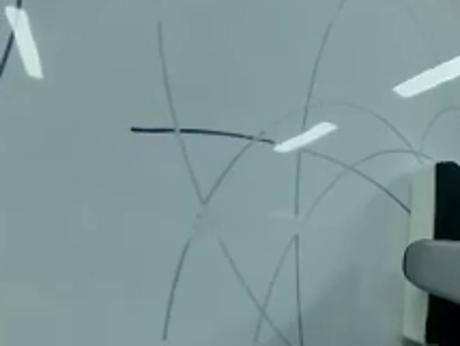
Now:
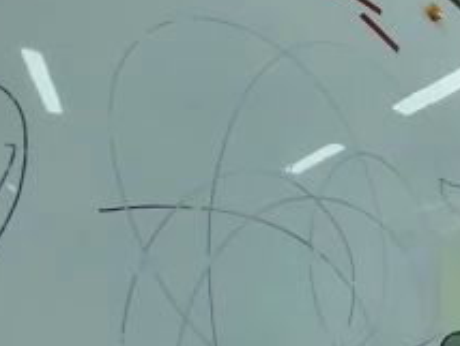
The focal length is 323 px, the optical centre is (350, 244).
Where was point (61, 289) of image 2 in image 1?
[59, 262]
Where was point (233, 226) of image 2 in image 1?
[327, 178]
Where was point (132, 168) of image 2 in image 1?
[189, 72]
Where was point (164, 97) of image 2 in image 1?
out of view
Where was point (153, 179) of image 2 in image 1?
[221, 93]
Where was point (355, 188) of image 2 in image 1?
[450, 148]
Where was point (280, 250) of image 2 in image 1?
[380, 216]
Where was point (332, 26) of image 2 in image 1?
out of view
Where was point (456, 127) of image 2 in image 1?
out of view
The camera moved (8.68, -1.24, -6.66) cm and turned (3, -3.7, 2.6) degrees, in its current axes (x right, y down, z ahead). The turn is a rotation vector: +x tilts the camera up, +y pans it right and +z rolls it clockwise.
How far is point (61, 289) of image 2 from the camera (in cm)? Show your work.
Match in image 1: (59, 262)
Lens distortion: too large to triangulate
Depth by eye ≈ 16.6 cm
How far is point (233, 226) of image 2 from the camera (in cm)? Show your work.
Match in image 1: (327, 178)
Lens distortion: small
With the camera's turn undone = (327, 178) rotated by (-3, 3.7, -2.6) degrees = (345, 196)
Disparity in x = 345 − 233 = 112 px
Pixels from centre = 345 − 350 = -5 px
Depth = (focal length × move right − pixels from centre × move ahead) / disparity = (323 × 8.68 − (-5) × (-6.66)) / 112 = (2803.64 − 33.3) / 112 = 2770.34 / 112 = 24.7 cm
